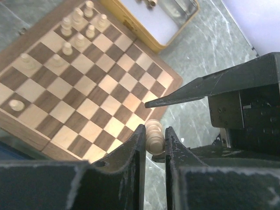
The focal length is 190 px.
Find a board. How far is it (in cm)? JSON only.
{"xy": [81, 96], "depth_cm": 34.3}
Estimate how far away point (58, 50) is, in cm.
33.7
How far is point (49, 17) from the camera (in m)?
0.339
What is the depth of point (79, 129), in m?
0.333
